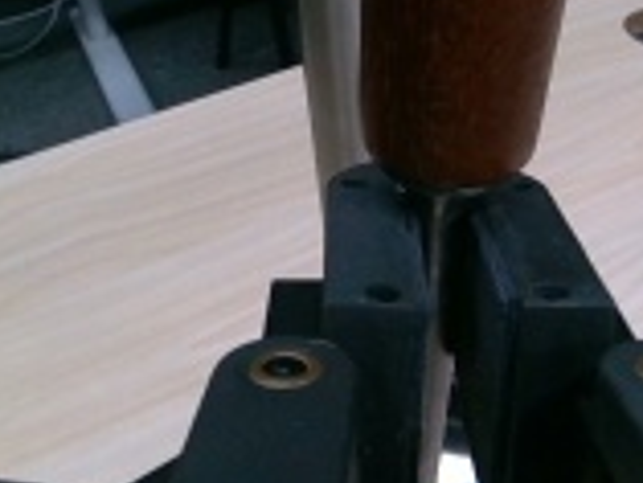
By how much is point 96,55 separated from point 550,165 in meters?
1.287

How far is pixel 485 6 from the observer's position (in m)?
0.084

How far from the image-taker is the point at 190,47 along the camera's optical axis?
1698 mm

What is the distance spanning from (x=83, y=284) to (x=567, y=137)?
259 mm

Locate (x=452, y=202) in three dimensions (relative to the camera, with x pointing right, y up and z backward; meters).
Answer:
(0.014, 0.004, -0.097)

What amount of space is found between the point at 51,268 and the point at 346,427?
38.8cm

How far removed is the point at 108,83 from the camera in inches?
60.48

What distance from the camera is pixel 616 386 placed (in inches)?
2.82

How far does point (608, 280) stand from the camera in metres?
0.395

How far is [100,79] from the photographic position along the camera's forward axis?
5.122 ft

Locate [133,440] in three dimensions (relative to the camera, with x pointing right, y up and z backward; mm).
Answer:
(-75, -79, -359)

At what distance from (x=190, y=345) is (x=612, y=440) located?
0.331 m

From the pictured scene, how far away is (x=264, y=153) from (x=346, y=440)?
424 millimetres

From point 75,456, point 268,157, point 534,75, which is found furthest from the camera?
point 268,157

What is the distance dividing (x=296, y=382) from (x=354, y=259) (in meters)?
0.017

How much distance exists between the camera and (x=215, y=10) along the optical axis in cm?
178.7

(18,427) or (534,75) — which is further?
(18,427)

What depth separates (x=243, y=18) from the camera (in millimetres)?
1748

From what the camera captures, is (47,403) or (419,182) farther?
(47,403)

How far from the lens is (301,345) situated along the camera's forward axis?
7.7cm

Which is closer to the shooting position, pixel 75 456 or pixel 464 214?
pixel 464 214

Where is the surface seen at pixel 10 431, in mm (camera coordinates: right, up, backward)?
(-125, -77, -366)

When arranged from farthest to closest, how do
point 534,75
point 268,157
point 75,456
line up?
point 268,157
point 75,456
point 534,75
